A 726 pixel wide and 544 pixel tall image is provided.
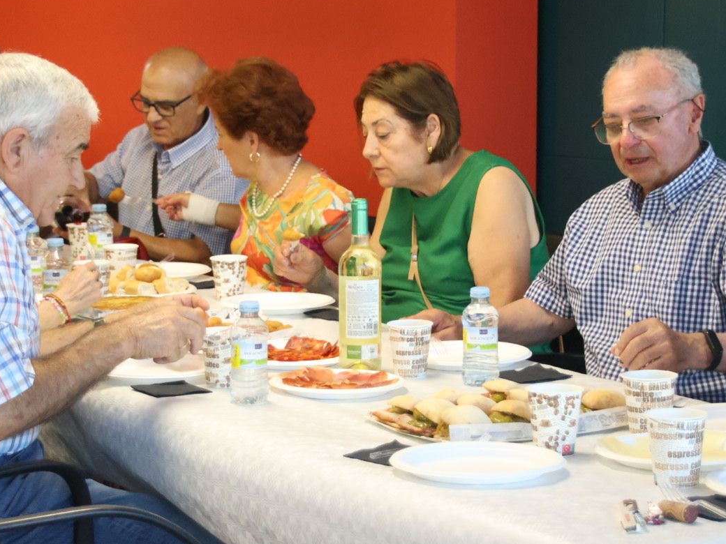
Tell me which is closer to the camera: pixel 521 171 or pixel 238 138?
pixel 238 138

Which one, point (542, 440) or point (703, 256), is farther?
point (703, 256)

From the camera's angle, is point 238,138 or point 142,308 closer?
point 142,308

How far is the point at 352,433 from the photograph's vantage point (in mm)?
1832

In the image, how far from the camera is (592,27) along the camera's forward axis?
4.32 m

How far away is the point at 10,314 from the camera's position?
188 cm

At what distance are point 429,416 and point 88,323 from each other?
40.6 inches

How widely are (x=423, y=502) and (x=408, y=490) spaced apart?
5cm

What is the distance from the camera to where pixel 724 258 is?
2.48 meters

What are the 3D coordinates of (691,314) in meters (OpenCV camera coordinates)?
(0.74, 0.10, 2.55)

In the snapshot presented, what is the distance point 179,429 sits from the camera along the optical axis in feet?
6.44

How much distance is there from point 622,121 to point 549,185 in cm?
193

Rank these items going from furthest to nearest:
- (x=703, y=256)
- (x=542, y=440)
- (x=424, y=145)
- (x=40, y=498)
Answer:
(x=424, y=145), (x=703, y=256), (x=40, y=498), (x=542, y=440)

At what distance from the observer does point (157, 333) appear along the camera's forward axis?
215 cm

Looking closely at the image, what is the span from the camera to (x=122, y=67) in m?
6.43

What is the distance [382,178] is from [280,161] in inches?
23.1

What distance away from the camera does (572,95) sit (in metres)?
4.43

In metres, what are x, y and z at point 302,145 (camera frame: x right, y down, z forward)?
(-0.20, -0.42, 3.72)

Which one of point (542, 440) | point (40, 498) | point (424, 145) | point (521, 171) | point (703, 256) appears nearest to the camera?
point (542, 440)

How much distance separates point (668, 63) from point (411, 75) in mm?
785

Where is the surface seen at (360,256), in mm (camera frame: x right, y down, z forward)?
(-5, -31, 2195)

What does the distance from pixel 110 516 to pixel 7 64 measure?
0.95m

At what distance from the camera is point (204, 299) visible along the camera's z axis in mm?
2474
